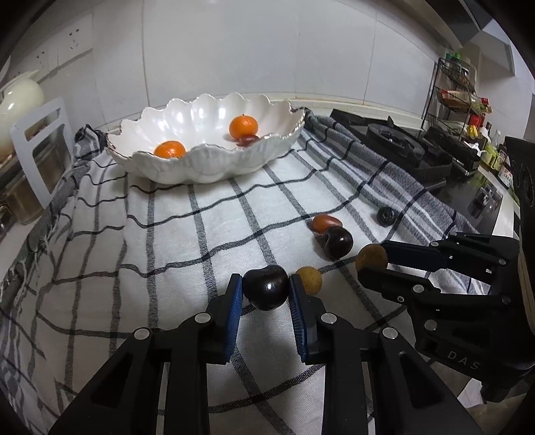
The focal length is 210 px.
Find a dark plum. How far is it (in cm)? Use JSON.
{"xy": [266, 292], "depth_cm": 11.3}
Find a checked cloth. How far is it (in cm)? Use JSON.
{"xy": [174, 234], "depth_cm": 18.5}
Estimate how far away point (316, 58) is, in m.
0.37
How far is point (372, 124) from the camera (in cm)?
33.0
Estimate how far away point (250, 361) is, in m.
0.12
